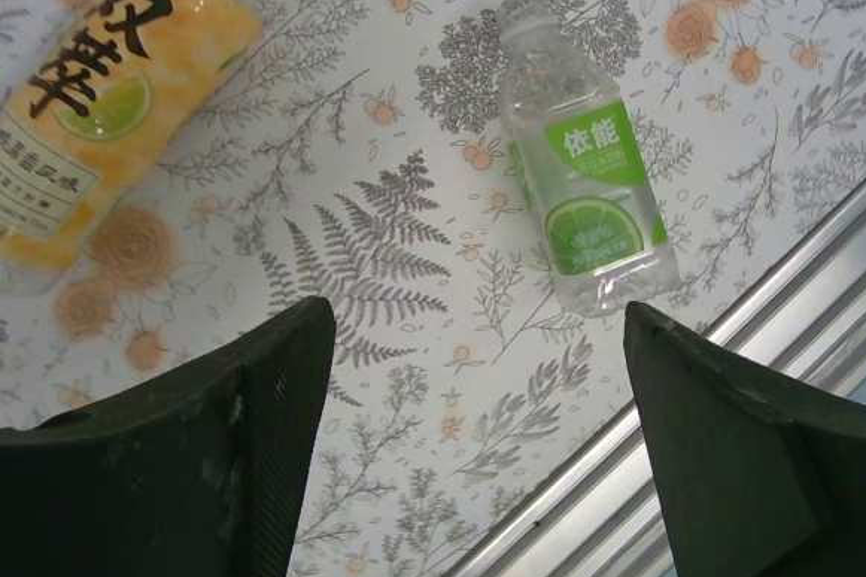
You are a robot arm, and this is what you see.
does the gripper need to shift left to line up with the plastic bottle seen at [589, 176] No.
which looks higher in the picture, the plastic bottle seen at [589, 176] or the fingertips The plastic bottle seen at [589, 176].
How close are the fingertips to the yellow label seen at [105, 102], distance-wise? 20.6 cm.
